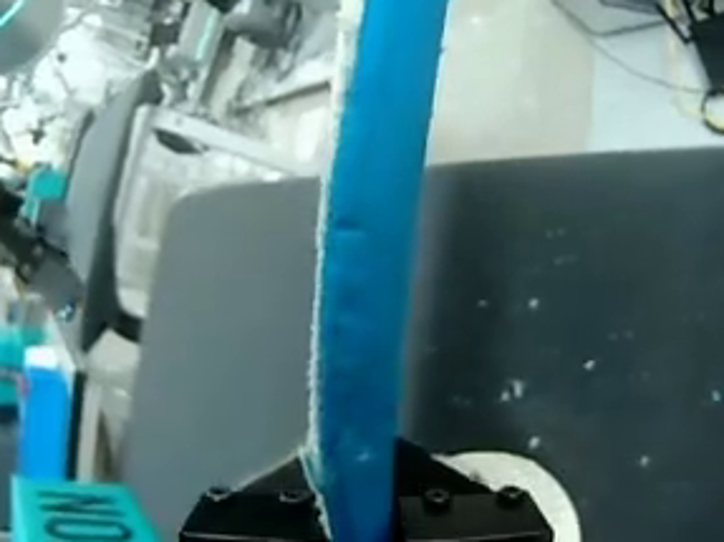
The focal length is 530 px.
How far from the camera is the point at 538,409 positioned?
20.7 centimetres

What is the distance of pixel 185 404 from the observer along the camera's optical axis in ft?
1.637

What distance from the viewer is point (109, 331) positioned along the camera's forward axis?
47.88 inches

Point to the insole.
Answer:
[389,112]

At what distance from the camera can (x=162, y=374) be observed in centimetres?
56.9

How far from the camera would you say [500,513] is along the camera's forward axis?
3.35 inches

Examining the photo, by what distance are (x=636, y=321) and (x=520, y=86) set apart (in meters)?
1.150

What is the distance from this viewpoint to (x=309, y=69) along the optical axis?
1943 millimetres

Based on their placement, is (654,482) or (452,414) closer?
(654,482)

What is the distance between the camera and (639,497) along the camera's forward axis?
0.534 feet

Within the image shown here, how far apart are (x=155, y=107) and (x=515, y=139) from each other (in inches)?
34.64

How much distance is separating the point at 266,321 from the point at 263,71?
2165 mm

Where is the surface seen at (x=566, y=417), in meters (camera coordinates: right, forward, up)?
(0.081, 0.195, -0.058)

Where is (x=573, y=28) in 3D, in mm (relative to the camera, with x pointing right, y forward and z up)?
(497, 1091, 568)

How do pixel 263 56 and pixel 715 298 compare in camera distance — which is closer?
pixel 715 298

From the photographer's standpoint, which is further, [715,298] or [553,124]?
[553,124]

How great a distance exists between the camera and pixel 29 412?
47.73 inches

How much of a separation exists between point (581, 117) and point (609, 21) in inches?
9.37
